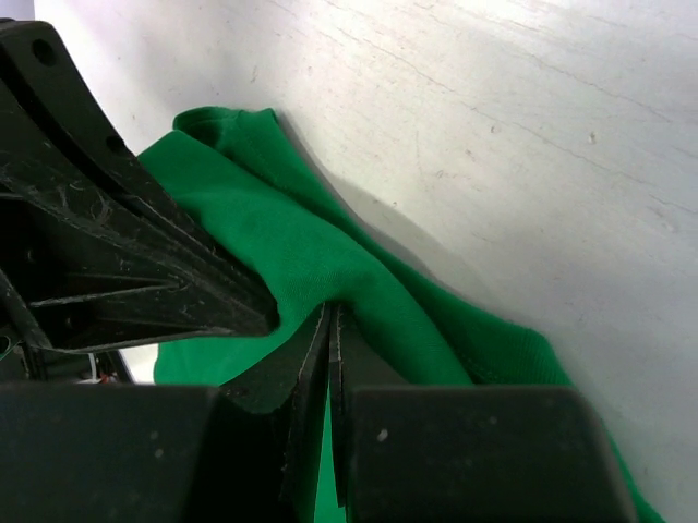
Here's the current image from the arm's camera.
Q1. Point <396, 121> to point <623, 224>, how far?
a: 41 mm
b: 23 mm
c: 73 mm
d: 128 mm
A1. c

Q2. Point <459, 199> to point <615, 204>, how far?
a: 74 mm
b: 41 mm
A2. b

Q3. Point <105, 99> to point <467, 355>, how far?
a: 676 mm
b: 379 mm
A3. b

Q4. How far is point <623, 224> from where the picture was taken?
a: 95 mm
b: 155 mm
c: 35 mm
d: 57 mm
A4. a

Q5. Does point <105, 99> sit beyond the 300 mm mark from the camera?
a: Yes
b: No
A5. a

Q6. Does point <396, 121> sit beyond the 80 mm mark from the camera?
a: Yes
b: No
A6. a

Q7. What's the z-distance of point <615, 204> from the camera?
a: 58 mm
b: 95 mm
A7. b

